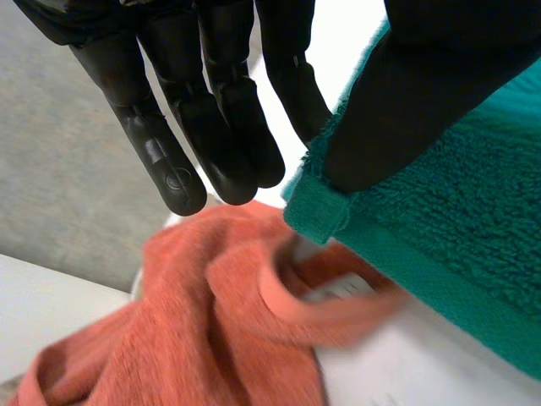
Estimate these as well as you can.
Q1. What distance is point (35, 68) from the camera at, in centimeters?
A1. Approx. 52.5 centimetres

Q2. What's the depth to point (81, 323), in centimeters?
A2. Approx. 53.6 centimetres

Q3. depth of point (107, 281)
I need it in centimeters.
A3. Approx. 66.6 centimetres

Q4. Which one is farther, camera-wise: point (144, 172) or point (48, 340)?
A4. Point (144, 172)

